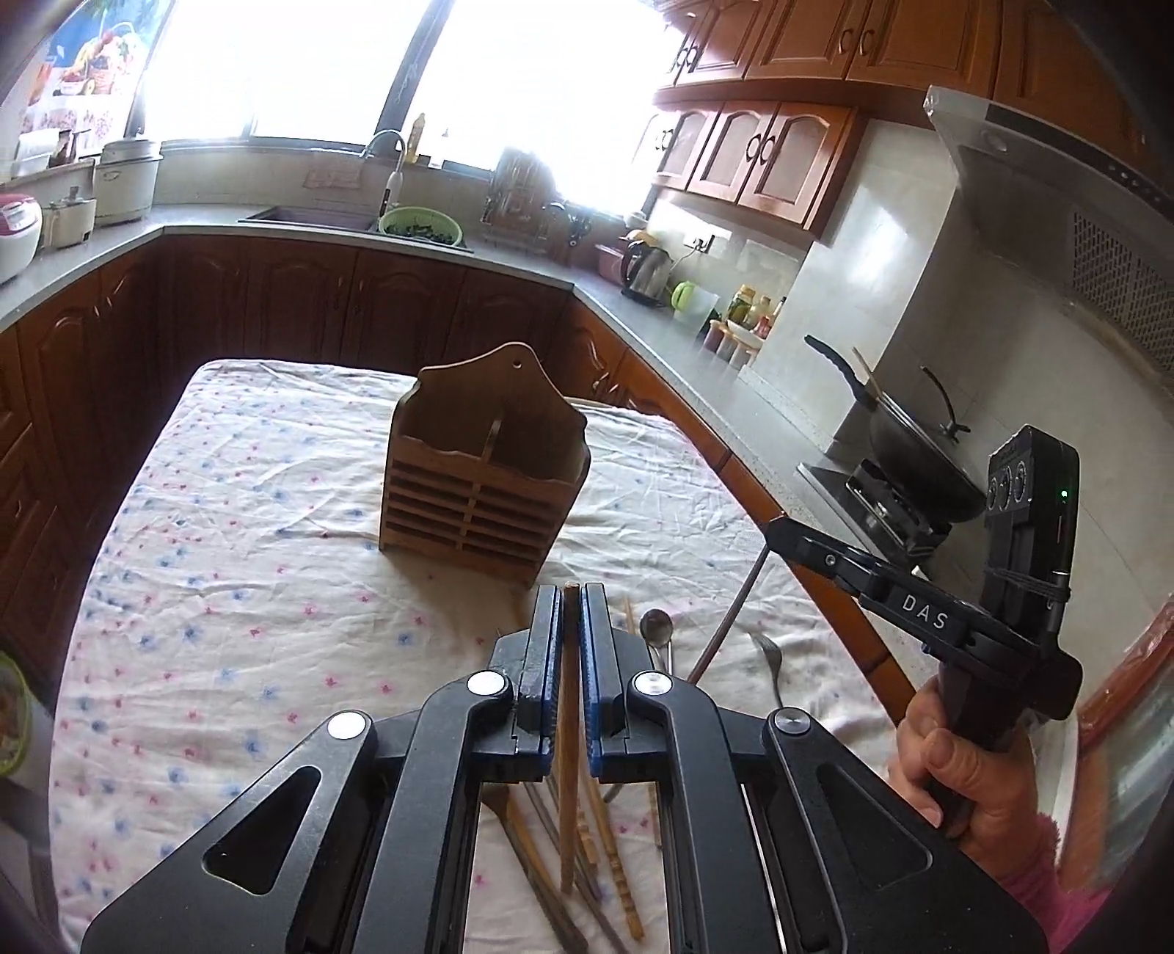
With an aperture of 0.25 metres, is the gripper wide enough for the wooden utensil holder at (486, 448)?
yes
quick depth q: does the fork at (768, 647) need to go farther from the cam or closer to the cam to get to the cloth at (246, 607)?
closer
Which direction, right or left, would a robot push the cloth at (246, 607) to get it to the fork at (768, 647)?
right
